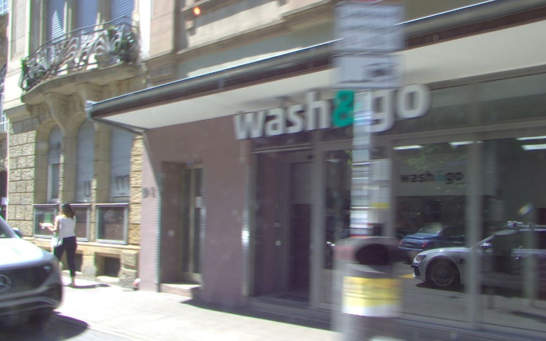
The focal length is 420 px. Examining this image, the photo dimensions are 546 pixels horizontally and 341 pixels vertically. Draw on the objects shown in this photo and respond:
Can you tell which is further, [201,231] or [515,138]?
[201,231]

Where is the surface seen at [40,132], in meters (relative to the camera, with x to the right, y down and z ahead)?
(-6.15, -0.93, 11.56)

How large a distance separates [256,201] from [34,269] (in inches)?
130

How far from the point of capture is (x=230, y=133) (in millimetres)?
6191

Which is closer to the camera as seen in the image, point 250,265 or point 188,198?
point 250,265

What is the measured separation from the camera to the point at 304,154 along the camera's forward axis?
19.6 ft

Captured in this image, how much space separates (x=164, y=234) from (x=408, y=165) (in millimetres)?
5928

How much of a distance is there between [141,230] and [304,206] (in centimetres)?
378

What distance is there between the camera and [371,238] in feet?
17.4

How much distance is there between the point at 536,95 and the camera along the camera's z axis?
17.0ft

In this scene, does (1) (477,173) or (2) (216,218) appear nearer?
(2) (216,218)

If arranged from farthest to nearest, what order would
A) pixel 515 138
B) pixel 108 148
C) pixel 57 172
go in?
pixel 57 172, pixel 108 148, pixel 515 138

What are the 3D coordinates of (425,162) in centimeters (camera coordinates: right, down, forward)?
(367, -20, 986)

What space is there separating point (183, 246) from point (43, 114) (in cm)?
586

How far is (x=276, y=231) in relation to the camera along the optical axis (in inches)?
283

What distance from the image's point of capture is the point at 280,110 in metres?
5.69

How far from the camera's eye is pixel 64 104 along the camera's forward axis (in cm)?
1057

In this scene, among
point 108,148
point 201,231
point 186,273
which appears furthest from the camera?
point 108,148

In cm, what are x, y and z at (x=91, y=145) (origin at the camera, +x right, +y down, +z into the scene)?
(-409, -51, 978)

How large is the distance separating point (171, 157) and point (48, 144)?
5.60m

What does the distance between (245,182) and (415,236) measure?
12.4ft

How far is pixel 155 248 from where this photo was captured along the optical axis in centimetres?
807

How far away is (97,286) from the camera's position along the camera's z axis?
8340mm
